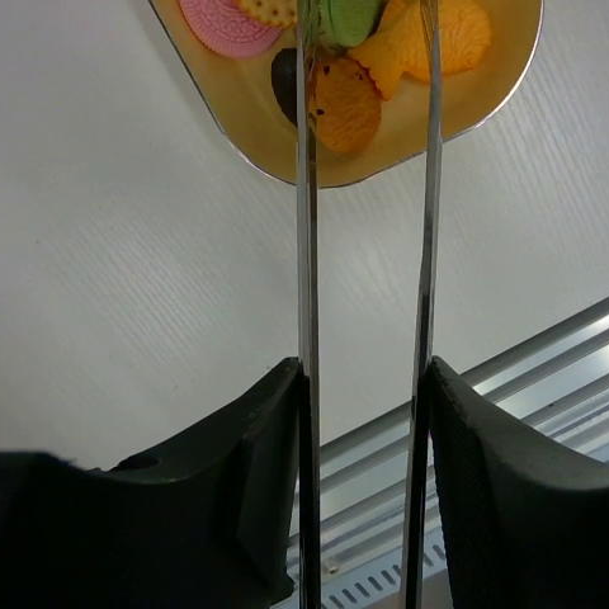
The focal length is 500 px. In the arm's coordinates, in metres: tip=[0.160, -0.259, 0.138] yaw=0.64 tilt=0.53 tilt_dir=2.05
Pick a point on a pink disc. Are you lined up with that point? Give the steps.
Pink disc: at (230, 32)
Spot straight below the gripper: (343, 260)
Error right in the picture ≈ -0.046 m
Error up in the picture ≈ 0.107 m
Picture right, in the arm's axes = (cos(yaw), sin(yaw)) = (cos(0.64), sin(0.64)) = (0.802, 0.597)
Picture up, in the arm's axes = (-sin(yaw), cos(yaw)) = (-0.597, 0.802)
Move = error right × picture right + error up × picture up = -0.046 × (0.802, 0.597) + 0.107 × (-0.597, 0.802) = (-0.101, 0.058) m
Goal = tip + move = (0.160, -0.259) + (-0.101, 0.058) = (0.059, -0.201) m
Distance to move = √((-0.101)² + 0.058²) = 0.116 m
Lined up (within 0.02 m)? 0.116 ≥ 0.02, so no
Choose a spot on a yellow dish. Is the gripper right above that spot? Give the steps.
Yellow dish: at (235, 88)
Spot straight below the gripper: (343, 260)
Error right in the picture ≈ -0.047 m
Error up in the picture ≈ 0.086 m
Picture right, in the arm's axes = (cos(yaw), sin(yaw)) = (cos(0.64), sin(0.64)) = (0.802, 0.597)
Picture up, in the arm's axes = (-sin(yaw), cos(yaw)) = (-0.597, 0.802)
Move = error right × picture right + error up × picture up = -0.047 × (0.802, 0.597) + 0.086 × (-0.597, 0.802) = (-0.089, 0.041) m
Goal = tip + move = (0.160, -0.259) + (-0.089, 0.041) = (0.071, -0.218) m
Distance to move = √((-0.089)² + 0.041²) = 0.098 m
Lined up (within 0.02 m)? 0.098 ≥ 0.02, so no
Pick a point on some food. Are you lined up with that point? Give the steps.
Food: at (345, 104)
Spot straight below the gripper: (343, 260)
Error right in the picture ≈ 0.001 m
Error up in the picture ≈ 0.078 m
Picture right, in the arm's axes = (cos(yaw), sin(yaw)) = (cos(0.64), sin(0.64)) = (0.802, 0.597)
Picture up, in the arm's axes = (-sin(yaw), cos(yaw)) = (-0.597, 0.802)
Move = error right × picture right + error up × picture up = 0.001 × (0.802, 0.597) + 0.078 × (-0.597, 0.802) = (-0.046, 0.063) m
Goal = tip + move = (0.160, -0.259) + (-0.046, 0.063) = (0.114, -0.196) m
Distance to move = √((-0.046)² + 0.063²) = 0.078 m
Lined up (within 0.02 m)? 0.078 ≥ 0.02, so no
